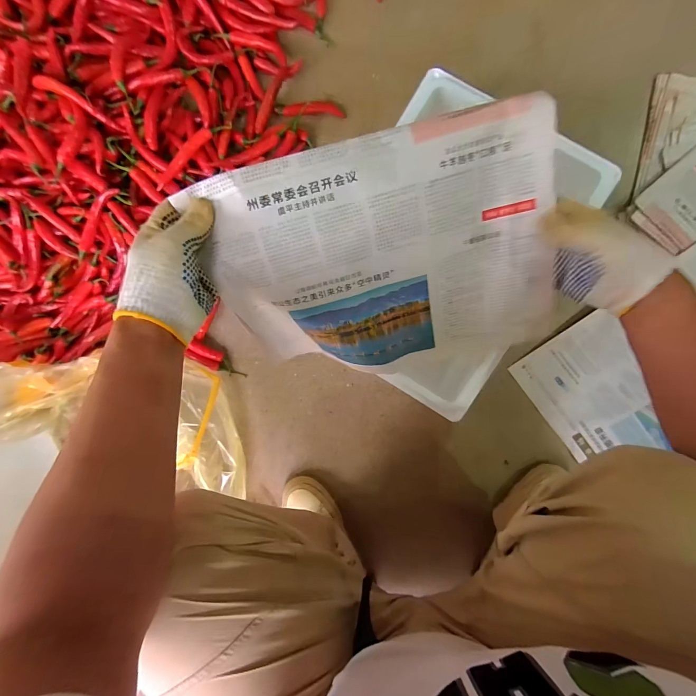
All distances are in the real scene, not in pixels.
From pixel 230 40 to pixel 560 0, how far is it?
548mm

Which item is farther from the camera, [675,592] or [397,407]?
[397,407]

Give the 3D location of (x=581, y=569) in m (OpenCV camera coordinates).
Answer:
(0.177, 0.169, 0.262)

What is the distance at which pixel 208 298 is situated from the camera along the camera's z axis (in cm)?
36.1

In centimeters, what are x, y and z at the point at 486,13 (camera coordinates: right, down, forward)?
(23.1, -55.8, 57.6)

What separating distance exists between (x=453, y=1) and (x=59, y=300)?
88.5 centimetres

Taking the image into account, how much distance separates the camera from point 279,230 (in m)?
0.35

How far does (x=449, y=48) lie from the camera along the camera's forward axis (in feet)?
1.95

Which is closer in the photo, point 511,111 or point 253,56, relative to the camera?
point 511,111

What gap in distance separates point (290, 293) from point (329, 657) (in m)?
0.37

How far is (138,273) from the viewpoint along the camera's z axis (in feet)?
0.97

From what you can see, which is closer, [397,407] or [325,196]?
[325,196]

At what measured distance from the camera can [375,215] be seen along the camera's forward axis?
1.158 feet

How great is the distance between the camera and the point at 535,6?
1.826 ft

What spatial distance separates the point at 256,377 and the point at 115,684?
467mm

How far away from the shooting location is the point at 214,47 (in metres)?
0.62

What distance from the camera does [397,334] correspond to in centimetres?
42.5

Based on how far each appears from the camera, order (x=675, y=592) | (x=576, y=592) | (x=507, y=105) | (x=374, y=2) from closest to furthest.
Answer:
1. (x=675, y=592)
2. (x=576, y=592)
3. (x=507, y=105)
4. (x=374, y=2)

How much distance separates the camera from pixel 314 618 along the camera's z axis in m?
0.34

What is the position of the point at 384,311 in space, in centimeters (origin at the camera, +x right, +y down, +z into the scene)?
(4.3, -4.3, 40.6)

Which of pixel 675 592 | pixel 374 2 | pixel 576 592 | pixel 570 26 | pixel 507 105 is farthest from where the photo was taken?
pixel 374 2

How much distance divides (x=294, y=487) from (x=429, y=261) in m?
0.47

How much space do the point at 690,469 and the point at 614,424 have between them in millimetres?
349
